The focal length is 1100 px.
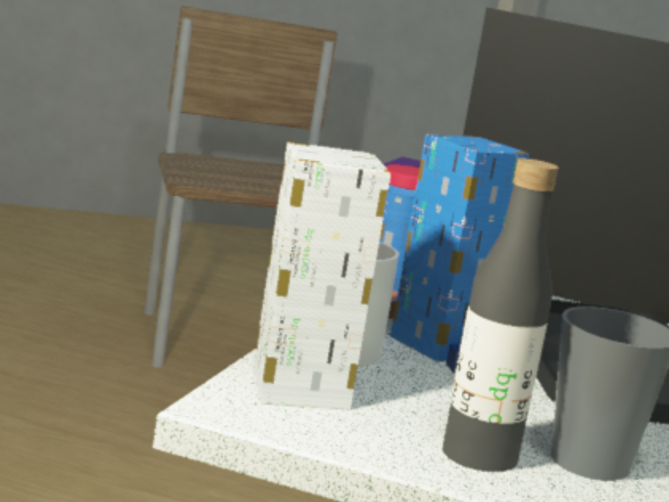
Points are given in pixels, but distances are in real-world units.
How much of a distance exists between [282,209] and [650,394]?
0.321m

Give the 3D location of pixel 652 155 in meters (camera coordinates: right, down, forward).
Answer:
(0.464, -0.140, 1.570)

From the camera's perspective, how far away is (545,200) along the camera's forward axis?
30.91 inches

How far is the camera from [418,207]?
104.6cm

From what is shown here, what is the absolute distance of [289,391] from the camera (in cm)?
88.6

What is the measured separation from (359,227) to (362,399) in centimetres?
15.7

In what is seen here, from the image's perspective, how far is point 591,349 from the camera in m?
0.802

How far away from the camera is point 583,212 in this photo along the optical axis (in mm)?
1621

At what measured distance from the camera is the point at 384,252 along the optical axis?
1.032m

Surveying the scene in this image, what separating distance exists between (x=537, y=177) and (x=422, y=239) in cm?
27.5

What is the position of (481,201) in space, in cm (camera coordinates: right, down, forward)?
(13.5, -4.5, 100.6)

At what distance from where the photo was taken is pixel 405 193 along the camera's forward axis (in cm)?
116.6

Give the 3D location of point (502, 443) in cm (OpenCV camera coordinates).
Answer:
(12.5, 14.4, 81.6)

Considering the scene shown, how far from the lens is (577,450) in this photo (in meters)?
0.830

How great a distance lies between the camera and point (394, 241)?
1180 millimetres
